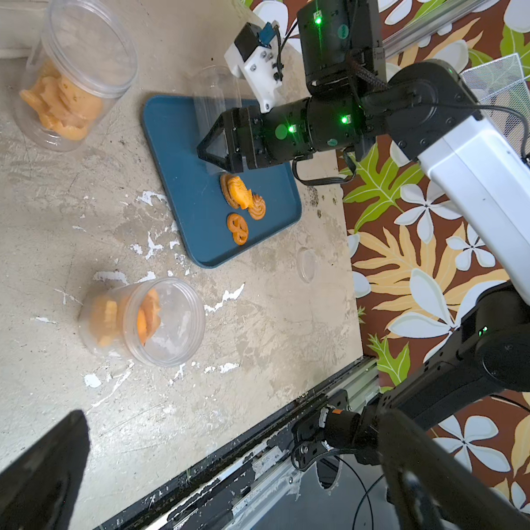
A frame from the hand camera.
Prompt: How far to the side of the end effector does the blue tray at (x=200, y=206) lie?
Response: left 0.049 m

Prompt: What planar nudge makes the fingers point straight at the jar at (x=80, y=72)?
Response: left 0.108 m / up 0.105 m

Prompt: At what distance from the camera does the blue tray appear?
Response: 0.419 m

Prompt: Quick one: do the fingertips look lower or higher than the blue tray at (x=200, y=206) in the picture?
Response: lower

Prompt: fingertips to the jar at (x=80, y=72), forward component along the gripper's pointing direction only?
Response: 0.177 m

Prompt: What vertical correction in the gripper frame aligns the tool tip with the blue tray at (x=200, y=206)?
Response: down 0.036 m

